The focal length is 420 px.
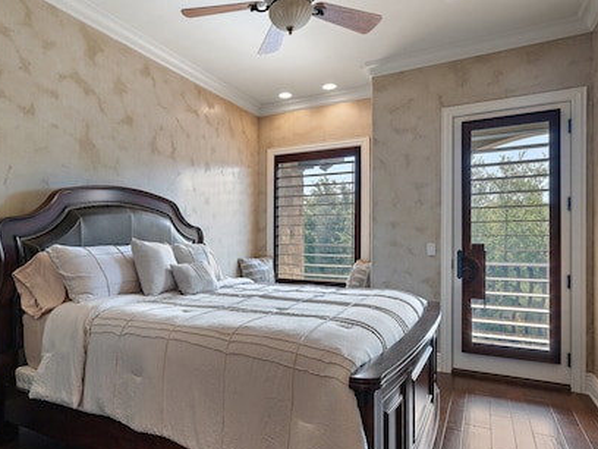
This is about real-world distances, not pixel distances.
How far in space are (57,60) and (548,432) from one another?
412 centimetres

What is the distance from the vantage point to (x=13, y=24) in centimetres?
256

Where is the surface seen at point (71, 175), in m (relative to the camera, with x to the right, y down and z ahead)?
(-1.70, -0.37, 2.92)

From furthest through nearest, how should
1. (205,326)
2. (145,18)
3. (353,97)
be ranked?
(353,97) > (145,18) > (205,326)

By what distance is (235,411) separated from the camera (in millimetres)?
1547

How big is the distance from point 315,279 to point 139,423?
354cm

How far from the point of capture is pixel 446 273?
13.4ft

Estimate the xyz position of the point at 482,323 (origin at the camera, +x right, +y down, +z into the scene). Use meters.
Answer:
(1.61, 0.90, 3.96)

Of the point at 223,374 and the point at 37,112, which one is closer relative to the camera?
the point at 223,374

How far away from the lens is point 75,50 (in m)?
3.00

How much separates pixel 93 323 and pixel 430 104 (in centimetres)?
362

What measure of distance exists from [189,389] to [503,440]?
2022 mm

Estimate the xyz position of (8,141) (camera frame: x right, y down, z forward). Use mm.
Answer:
(-1872, -536, 2475)

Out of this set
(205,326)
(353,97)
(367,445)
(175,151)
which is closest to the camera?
(367,445)

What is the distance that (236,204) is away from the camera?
5065mm

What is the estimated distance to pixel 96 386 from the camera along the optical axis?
6.06 ft

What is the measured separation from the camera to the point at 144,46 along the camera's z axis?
3.64 m

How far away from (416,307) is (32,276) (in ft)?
7.47

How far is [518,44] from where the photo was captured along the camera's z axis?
13.2ft

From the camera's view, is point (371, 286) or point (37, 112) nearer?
point (37, 112)

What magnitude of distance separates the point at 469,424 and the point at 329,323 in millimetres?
1695

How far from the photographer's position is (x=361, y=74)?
4678mm

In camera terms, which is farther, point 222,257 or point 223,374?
point 222,257
